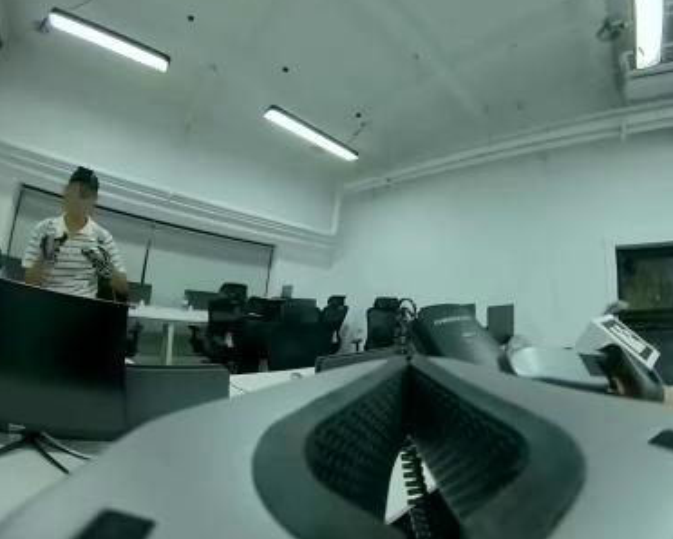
Depth reading at the point at column 616, row 147? Answer in a sentence.
Answer: I'd say 1.63 metres.
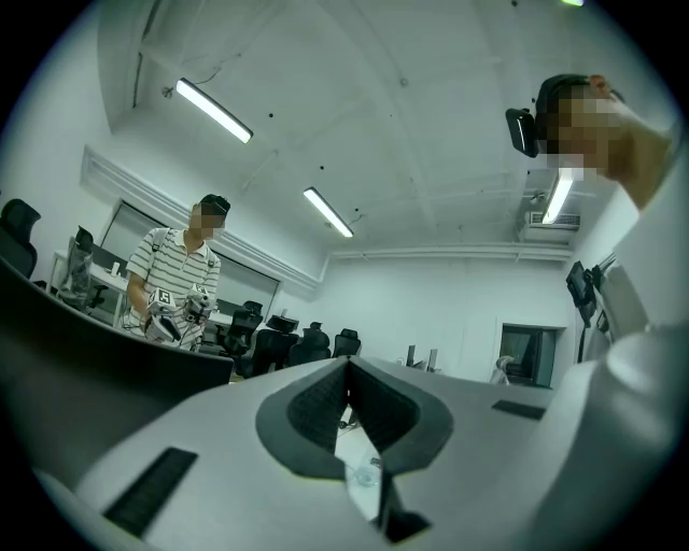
Depth reading at the point at column 325, row 354? Answer in a sentence.
Answer: I'd say 1.58 metres.
